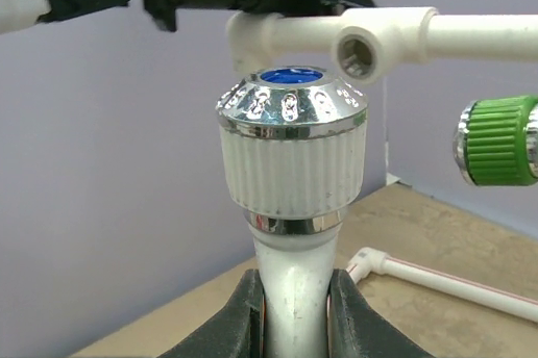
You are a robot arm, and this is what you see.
### Work out how far the ribbed round knob @ (293, 110) is from the camera's viewpoint.
Options: 0.069 m | 0.100 m | 0.146 m
0.100 m

### need width of the ribbed round knob @ (293, 110)
Options: 0.021 m | 0.034 m
0.034 m

